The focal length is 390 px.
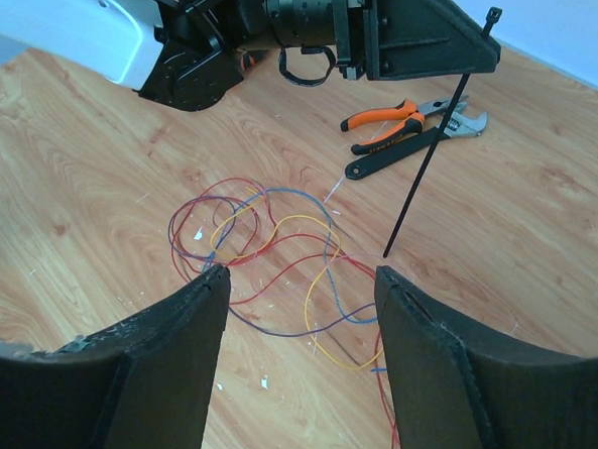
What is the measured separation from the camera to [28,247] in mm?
467

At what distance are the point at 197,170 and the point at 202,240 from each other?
0.10m

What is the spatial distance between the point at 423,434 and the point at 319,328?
0.31 metres

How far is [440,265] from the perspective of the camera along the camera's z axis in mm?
408

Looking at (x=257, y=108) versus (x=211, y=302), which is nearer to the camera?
(x=211, y=302)

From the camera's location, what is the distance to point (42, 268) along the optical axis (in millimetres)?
452

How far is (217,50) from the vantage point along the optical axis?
30.0cm

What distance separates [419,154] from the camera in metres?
0.47

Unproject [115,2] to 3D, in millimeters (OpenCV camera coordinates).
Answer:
(-123, -149, 261)

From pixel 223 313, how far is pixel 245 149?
0.39 meters

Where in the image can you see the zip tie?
[432, 143]

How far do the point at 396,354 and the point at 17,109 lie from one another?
67.2 cm

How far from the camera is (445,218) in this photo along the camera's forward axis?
1.418 feet

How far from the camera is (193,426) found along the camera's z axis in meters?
0.10

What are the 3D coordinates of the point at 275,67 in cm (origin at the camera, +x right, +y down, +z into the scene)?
(-3.3, -22.6, 56.2)

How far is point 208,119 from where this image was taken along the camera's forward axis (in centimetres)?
53.0

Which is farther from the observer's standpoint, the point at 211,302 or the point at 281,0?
the point at 281,0

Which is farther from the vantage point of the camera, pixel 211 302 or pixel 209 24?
pixel 209 24

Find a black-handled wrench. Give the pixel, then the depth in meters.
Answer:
(408, 149), 0.467 meters

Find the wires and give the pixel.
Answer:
(276, 239)
